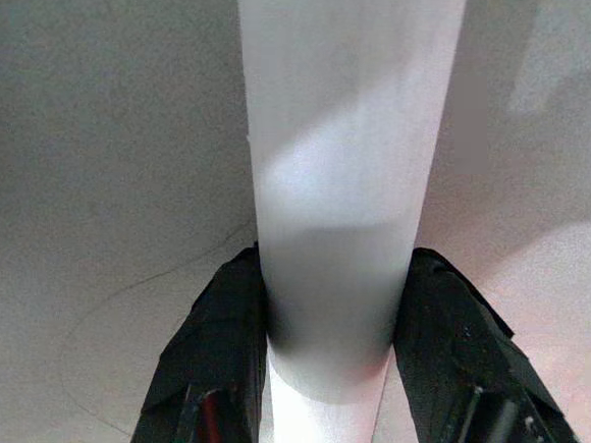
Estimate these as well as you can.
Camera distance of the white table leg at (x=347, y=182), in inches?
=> 2.4 inches
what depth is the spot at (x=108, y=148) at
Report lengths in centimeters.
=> 8.1 centimeters
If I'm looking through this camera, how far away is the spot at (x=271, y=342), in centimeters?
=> 9.1 centimeters
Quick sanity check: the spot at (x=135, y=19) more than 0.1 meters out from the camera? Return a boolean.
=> false
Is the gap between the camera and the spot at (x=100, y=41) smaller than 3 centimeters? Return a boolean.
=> false
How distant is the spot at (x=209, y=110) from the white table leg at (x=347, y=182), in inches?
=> 1.3 inches
